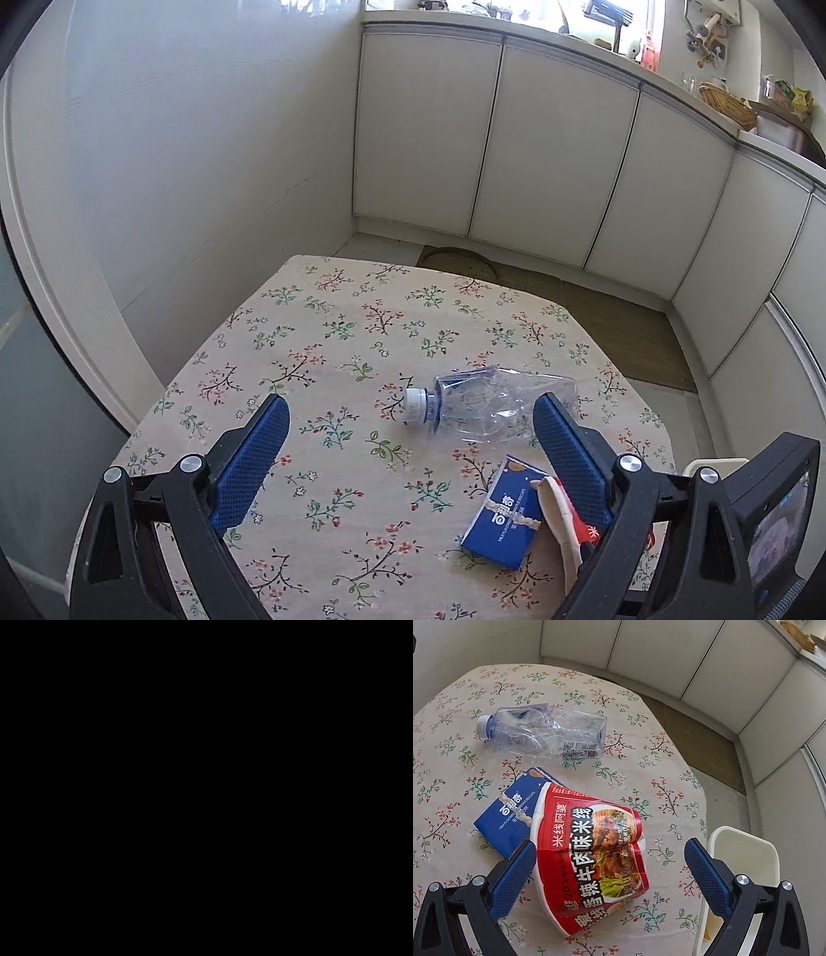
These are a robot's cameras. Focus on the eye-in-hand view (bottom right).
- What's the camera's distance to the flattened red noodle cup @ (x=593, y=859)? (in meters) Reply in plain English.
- Its depth is about 0.125 meters.
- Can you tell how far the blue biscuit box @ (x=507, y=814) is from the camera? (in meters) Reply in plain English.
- It's 0.155 meters away.
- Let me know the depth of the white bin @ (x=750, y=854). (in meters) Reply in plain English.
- 0.295 meters, roughly.
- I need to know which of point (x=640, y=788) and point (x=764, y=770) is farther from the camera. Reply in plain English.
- Probably point (x=764, y=770).
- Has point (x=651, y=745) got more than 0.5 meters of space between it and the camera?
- No
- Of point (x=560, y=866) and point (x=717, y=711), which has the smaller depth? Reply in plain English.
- The closer one is point (x=560, y=866).
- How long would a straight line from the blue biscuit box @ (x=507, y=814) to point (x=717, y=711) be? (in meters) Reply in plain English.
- About 0.999 meters apart.
